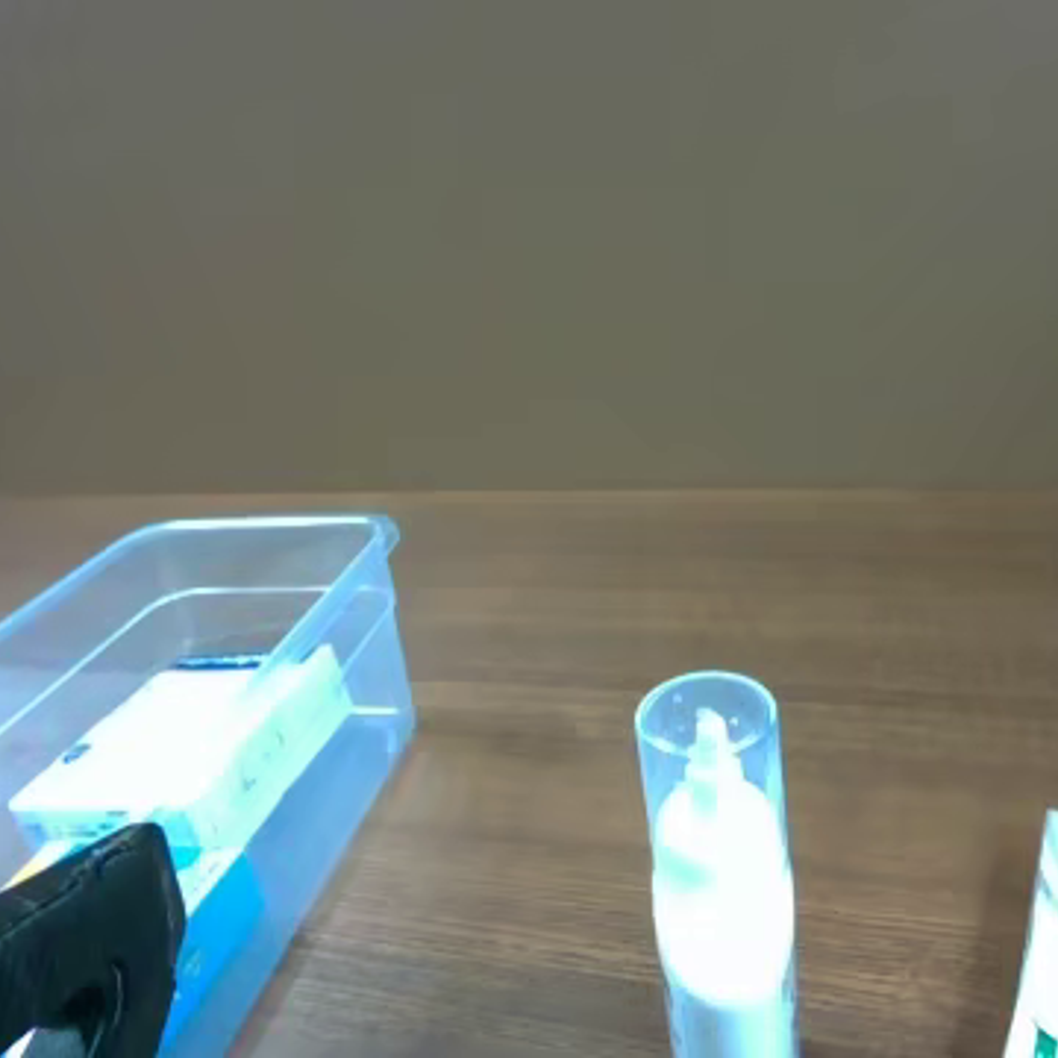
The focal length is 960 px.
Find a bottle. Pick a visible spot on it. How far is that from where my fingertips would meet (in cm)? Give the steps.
Where the fingertips would meet: pixel (659, 876), depth ≈ 9.5 cm
Bottle: pixel (706, 715), depth ≈ 19.3 cm
Ahead = object depth - fingertip depth = 19.3 - 9.5 = 9.8 cm
Right of the fingertips ≈ 0.9 cm
Down from the fingertips ≈ 0.4 cm
Distance = √(ahead² + right² + down²) = √(9.8² + 0.9² + 0.4²) = 9.8 cm
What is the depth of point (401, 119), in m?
0.56
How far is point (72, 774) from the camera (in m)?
0.35
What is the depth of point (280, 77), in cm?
56.2
